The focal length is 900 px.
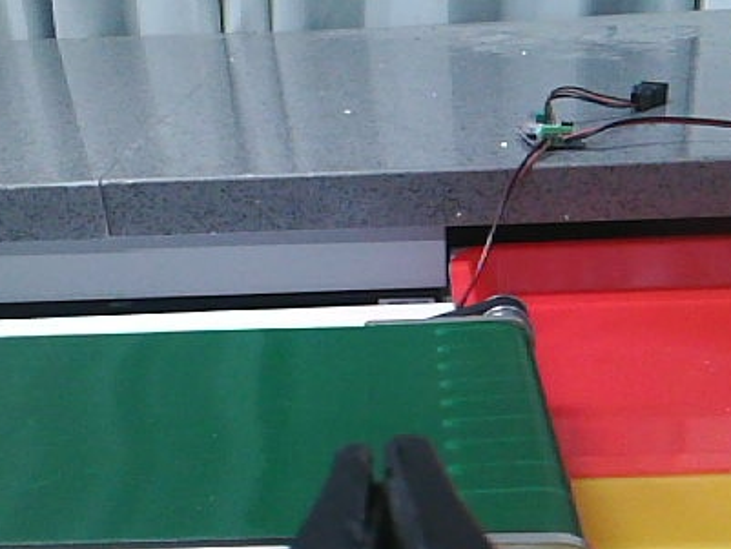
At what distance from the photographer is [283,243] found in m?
0.600

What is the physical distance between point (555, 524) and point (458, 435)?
0.061 m

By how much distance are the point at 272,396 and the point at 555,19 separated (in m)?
0.940

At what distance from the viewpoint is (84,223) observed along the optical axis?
1.945 ft

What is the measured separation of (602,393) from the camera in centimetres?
48.2

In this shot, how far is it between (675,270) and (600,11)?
2.331ft

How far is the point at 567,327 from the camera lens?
55.3 cm

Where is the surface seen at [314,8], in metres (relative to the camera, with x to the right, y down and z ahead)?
(-0.069, -0.360, 1.215)

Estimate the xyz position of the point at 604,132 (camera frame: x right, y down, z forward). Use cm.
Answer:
(16.3, -9.7, 61.0)

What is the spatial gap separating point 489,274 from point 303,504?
0.297 meters

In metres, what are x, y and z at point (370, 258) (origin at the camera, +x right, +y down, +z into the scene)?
(0.004, -0.011, 0.598)

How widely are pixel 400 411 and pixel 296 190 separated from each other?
243 mm

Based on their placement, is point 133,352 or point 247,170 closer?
point 133,352

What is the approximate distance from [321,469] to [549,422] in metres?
0.091

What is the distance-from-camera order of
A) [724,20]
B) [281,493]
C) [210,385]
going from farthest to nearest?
[724,20], [210,385], [281,493]

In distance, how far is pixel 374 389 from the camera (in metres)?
0.377

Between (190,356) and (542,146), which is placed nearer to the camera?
(190,356)

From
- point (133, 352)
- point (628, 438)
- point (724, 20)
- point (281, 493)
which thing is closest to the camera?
point (281, 493)

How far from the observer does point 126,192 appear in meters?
0.580

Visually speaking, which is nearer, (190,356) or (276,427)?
(276,427)

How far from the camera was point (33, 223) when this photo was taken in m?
0.595

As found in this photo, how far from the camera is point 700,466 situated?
37.5 cm

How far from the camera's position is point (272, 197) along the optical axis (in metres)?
0.572
